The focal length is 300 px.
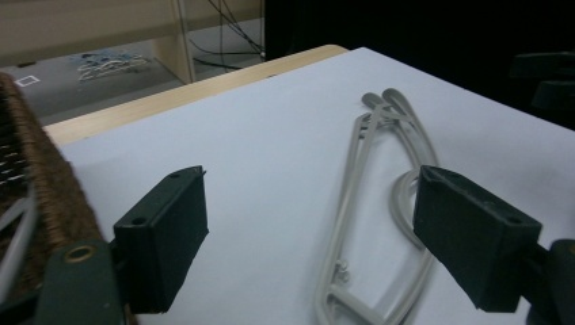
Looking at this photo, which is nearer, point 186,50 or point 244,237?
point 244,237

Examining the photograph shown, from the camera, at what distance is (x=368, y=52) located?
26.53 inches

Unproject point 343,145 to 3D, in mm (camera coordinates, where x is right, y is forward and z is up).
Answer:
(79, 414, 24)

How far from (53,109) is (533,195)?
1.934m

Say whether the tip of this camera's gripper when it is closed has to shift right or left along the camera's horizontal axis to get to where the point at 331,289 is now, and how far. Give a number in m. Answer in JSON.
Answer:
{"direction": "right", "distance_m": 0.029}

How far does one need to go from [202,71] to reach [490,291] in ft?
6.580

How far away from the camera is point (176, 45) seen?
162.5 centimetres

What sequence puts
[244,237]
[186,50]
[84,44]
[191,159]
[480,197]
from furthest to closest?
1. [186,50]
2. [84,44]
3. [191,159]
4. [244,237]
5. [480,197]

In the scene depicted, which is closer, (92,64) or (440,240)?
(440,240)

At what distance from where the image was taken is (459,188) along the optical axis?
3.18 inches

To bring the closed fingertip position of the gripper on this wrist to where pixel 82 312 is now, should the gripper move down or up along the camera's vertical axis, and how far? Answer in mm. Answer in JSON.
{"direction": "down", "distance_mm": 17}

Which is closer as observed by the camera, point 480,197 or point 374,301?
point 480,197

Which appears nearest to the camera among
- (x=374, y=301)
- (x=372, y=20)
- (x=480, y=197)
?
(x=480, y=197)

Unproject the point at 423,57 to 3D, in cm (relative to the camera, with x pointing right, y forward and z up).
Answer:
(45.1, 96.9, 34.9)

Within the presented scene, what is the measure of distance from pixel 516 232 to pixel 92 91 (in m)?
2.014

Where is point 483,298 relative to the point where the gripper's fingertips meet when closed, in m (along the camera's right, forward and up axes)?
(0.038, -0.043, -0.026)

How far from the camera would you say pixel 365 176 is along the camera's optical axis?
371 mm

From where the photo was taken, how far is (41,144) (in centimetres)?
22.3

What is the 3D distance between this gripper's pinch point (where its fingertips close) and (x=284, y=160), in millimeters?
271

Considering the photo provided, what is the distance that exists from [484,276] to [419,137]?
1.324ft

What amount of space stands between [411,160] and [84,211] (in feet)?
1.236

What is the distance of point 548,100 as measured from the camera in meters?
0.258

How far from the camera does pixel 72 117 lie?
4.826 feet

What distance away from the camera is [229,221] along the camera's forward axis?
30.8 centimetres

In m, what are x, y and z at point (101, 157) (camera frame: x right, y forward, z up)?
(-0.232, 0.364, 0.006)

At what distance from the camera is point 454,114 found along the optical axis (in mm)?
494

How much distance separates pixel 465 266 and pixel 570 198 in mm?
416
